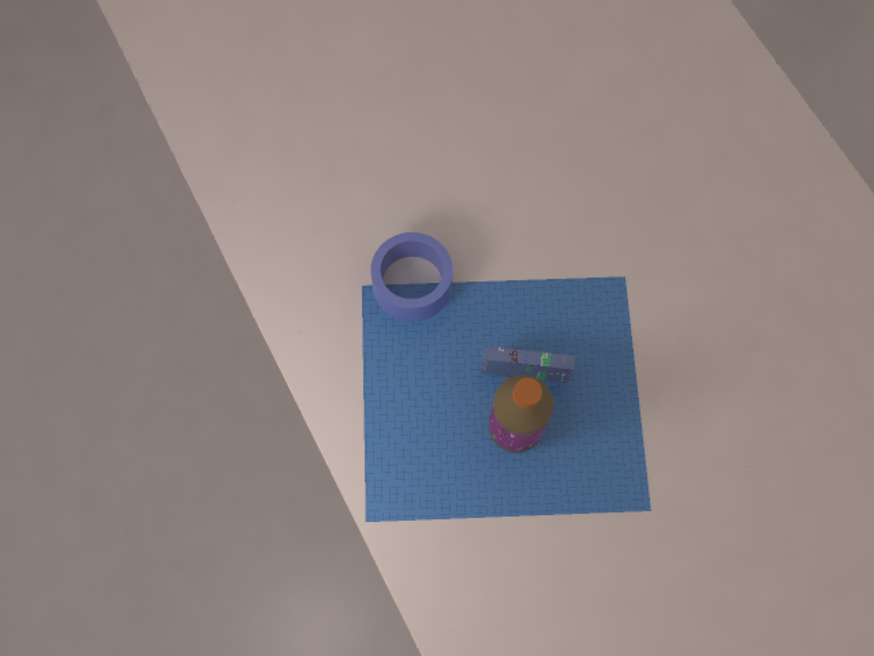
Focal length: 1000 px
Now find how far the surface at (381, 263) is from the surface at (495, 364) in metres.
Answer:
about 0.19 meters
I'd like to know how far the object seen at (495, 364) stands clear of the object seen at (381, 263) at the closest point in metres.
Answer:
about 0.08 meters
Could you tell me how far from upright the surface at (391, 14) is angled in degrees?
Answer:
about 90 deg
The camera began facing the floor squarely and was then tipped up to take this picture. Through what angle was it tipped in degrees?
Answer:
about 19 deg
